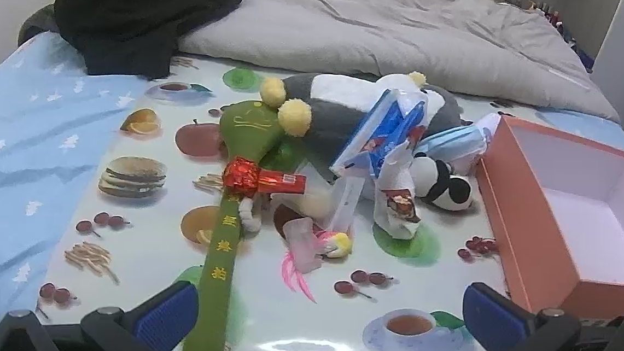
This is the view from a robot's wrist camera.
To crop this photo so the green fabric massage stick at (251, 127) is cut out but the small panda plush at (443, 189) stays in, which side should be trimmed: left or right?
Left
Which half of the photo would a careless crop have to discard to lose the part of the orange box at (592, 240), left or right?
Right
If the camera turned toward the orange box at (592, 240) and badly overshot, from which edge of the view would the orange box at (592, 240) leave, right or left?
Left
Scanning the photo from right to left, which object comes up first: the small panda plush at (443, 189) or the green fabric massage stick at (251, 127)?
The small panda plush
